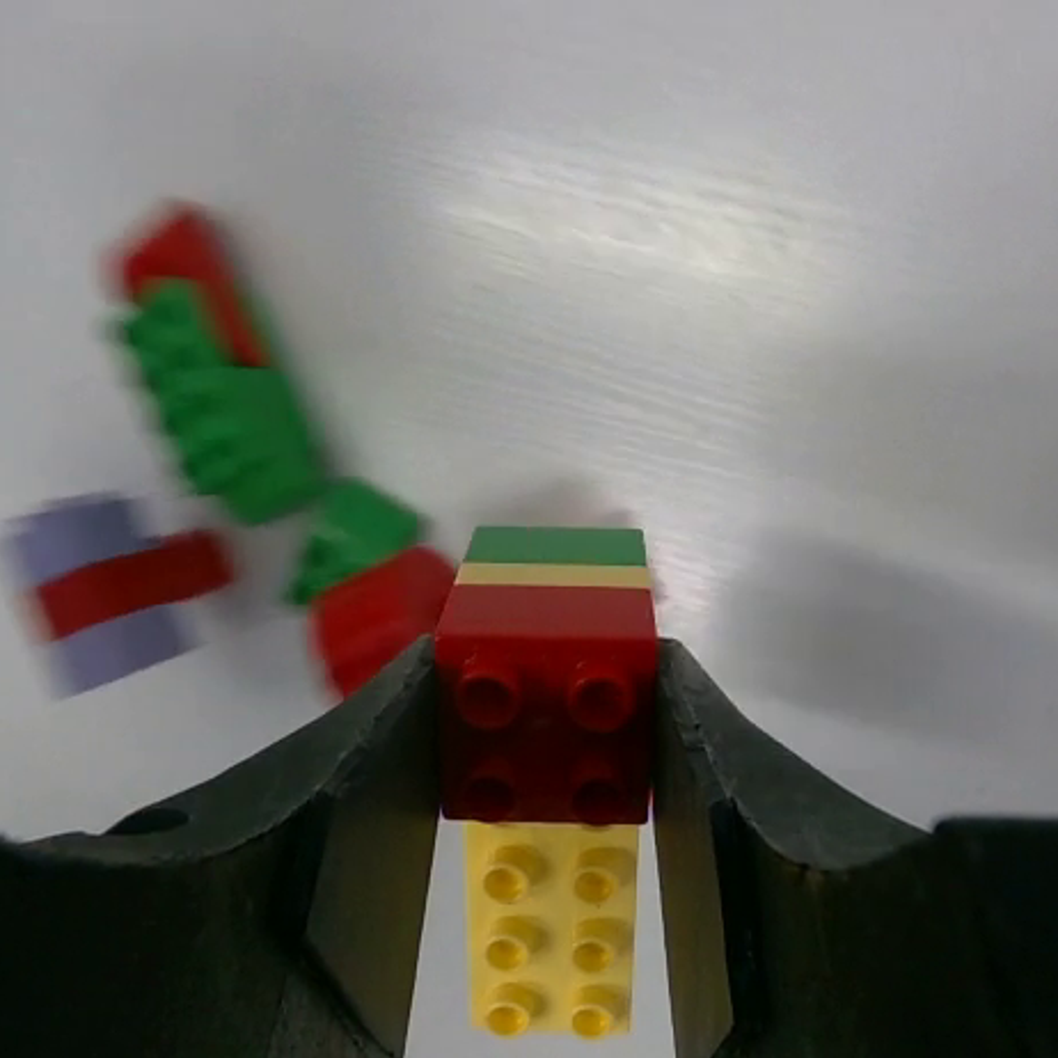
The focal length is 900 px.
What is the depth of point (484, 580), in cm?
15.0
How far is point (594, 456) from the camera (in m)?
0.280
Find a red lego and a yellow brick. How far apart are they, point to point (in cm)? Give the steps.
Red lego: at (388, 605), depth ≈ 23.4 cm
Yellow brick: at (550, 887), depth ≈ 15.6 cm
Gap across the image ≈ 6.3 cm
Depth gap = 23.4 − 15.6 = 7.8 cm
Straight-line distance = √(gap across the image² + depth gap²) = √(6.3² + 7.8²) = 10.0 cm
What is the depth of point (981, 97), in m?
0.223
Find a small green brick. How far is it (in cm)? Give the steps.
Position in the image: (495, 543)
Edge pixels: (470, 546), (644, 546)
Size in pixels = 644 − 470 = 174 px
Real size ≈ 3.2 cm
Depth = focal length × real size / size in pixels = 900 × 3.2 / 174 = 16.6 cm
